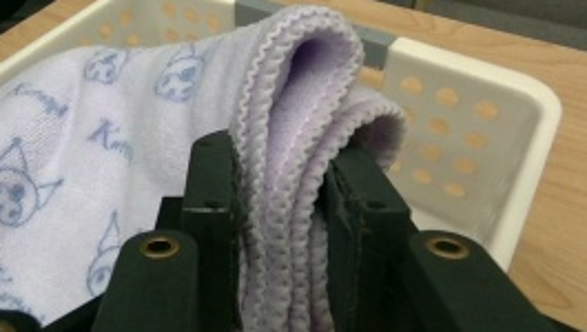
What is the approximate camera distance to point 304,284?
0.091 metres

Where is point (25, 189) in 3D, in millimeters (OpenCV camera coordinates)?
(-85, 8, 144)

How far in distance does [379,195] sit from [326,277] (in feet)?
0.070

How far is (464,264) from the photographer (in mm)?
70

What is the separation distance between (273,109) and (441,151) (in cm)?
13.8

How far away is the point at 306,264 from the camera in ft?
0.299

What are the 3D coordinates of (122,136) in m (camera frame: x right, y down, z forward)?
(-0.056, -0.010, 0.152)

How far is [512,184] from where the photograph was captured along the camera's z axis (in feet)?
0.529

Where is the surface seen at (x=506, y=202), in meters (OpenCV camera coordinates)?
(0.064, 0.011, 0.156)

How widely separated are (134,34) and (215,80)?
0.559ft

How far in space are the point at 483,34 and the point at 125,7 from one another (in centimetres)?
24.4

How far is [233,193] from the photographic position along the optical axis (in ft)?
0.268

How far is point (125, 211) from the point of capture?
13.2 cm

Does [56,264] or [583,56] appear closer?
[56,264]

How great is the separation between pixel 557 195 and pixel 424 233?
20.9 centimetres

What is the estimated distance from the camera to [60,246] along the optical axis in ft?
0.425

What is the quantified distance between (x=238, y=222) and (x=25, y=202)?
0.093 metres

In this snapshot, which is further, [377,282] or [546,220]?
[546,220]

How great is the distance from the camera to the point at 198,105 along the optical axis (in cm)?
12.0

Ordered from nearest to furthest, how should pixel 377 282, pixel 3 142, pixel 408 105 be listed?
pixel 377 282, pixel 3 142, pixel 408 105

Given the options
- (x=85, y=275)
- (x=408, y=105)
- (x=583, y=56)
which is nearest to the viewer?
(x=85, y=275)

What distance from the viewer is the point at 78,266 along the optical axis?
124mm
